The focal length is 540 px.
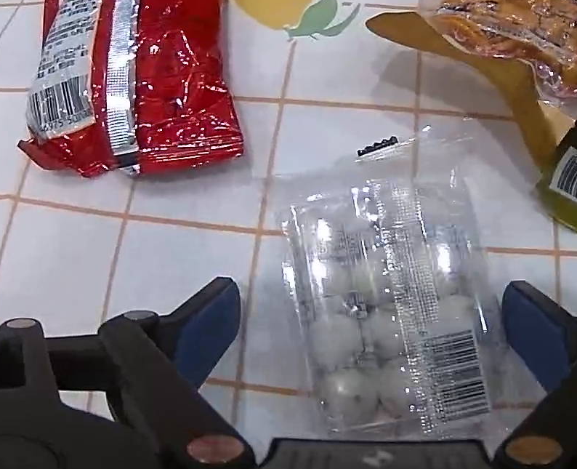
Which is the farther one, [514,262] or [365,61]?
[365,61]

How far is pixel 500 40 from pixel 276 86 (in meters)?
0.082

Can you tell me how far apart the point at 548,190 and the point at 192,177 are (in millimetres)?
117

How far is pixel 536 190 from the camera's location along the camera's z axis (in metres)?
0.157

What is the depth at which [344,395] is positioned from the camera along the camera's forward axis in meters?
0.147

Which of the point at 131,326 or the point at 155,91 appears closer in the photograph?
the point at 131,326

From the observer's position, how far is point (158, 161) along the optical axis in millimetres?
174

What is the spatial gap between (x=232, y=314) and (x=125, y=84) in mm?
86

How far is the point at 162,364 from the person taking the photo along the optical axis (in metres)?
0.088

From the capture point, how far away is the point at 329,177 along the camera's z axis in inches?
6.98

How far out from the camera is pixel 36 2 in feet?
0.745

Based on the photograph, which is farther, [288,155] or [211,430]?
[288,155]

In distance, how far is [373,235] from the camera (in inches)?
6.50

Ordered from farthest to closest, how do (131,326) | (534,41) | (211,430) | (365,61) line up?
(365,61) > (534,41) > (131,326) > (211,430)

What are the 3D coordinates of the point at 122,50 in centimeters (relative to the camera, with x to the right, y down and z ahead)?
(-5.9, -6.1, 17.5)

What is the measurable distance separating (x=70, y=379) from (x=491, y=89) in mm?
163

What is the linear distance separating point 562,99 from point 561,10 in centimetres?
3.8

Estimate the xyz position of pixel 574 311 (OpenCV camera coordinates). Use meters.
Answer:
(0.088, 0.026, 0.152)

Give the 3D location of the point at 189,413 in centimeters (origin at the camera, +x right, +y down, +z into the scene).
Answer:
(-1.5, 2.6, 7.4)

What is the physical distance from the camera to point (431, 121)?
18.0 cm

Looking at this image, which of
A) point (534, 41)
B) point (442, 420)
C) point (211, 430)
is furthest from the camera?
point (534, 41)

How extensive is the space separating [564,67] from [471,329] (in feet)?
0.301

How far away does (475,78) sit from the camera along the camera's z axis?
183 millimetres
